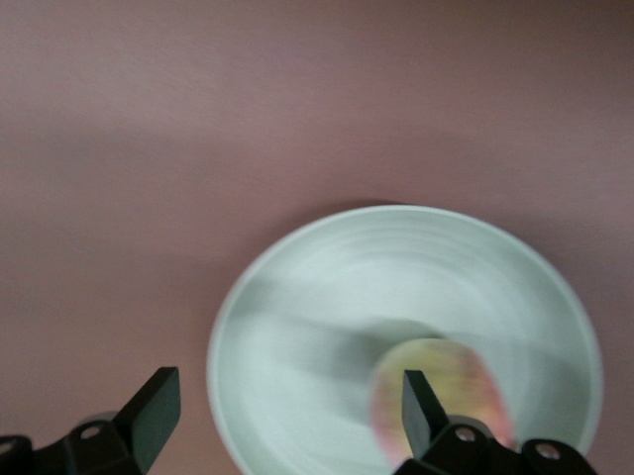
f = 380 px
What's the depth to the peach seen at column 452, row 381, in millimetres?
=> Approx. 182 millimeters.
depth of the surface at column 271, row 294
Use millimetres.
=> Approx. 238 millimeters.
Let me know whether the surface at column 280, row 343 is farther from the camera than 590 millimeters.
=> No.
